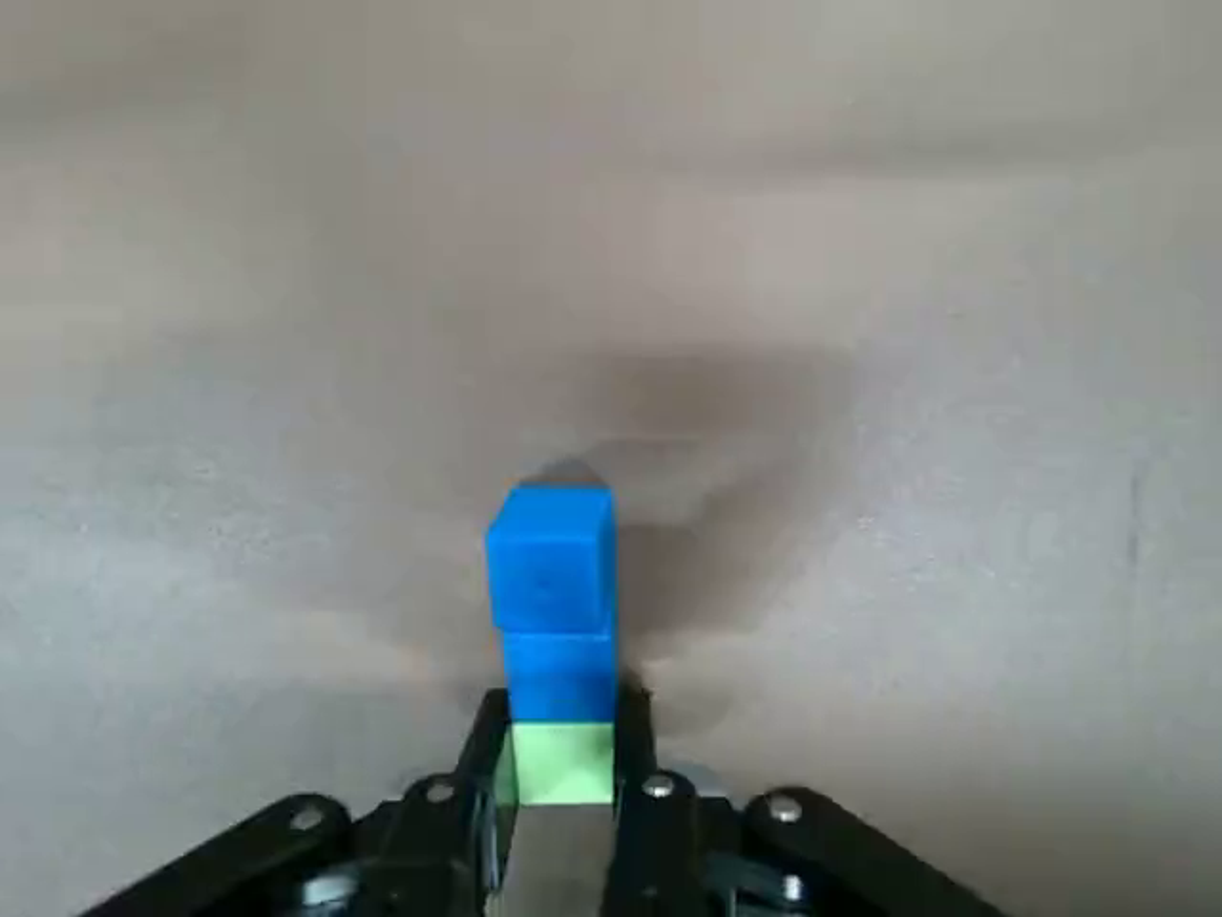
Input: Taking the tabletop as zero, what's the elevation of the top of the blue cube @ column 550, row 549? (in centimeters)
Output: About 2.7 cm.
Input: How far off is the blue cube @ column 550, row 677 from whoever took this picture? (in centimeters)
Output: About 13.3 cm.
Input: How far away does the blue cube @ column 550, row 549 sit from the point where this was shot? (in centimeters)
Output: About 11.8 cm.
